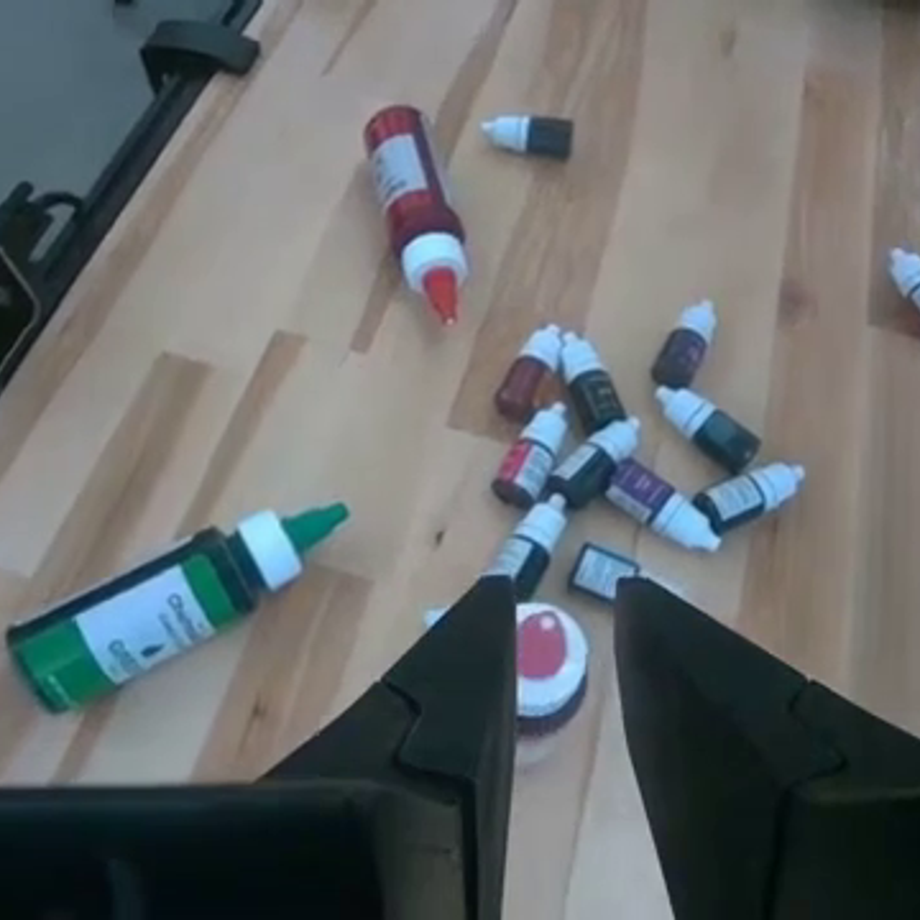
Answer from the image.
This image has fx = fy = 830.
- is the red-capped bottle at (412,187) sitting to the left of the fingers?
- yes
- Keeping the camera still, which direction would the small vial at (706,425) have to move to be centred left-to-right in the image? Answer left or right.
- left
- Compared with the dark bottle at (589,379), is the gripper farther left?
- yes
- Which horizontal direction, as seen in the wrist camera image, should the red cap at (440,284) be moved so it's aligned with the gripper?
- right
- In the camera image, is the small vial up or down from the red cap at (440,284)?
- down
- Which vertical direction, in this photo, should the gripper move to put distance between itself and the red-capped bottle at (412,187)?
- down
